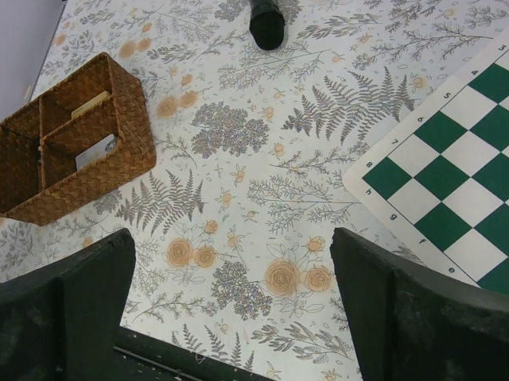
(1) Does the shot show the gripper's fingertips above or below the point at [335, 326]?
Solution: Above
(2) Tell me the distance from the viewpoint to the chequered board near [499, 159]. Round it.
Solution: About 13 inches
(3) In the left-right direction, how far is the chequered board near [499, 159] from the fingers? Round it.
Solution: 10 inches right
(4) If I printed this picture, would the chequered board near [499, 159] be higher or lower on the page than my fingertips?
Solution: Higher
